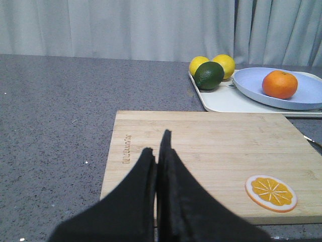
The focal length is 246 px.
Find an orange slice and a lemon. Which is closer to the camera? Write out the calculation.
Orange slice: at (271, 192), depth ≈ 30.6 cm
Lemon: at (224, 65), depth ≈ 65.6 cm
Depths: 30.6 < 65.6
Answer: orange slice
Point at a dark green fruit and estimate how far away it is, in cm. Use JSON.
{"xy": [210, 75], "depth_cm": 58.8}
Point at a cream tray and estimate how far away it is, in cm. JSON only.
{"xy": [221, 103], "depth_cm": 56.3}
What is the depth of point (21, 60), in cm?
75.5
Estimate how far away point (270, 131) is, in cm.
43.6
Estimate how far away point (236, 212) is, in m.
0.282
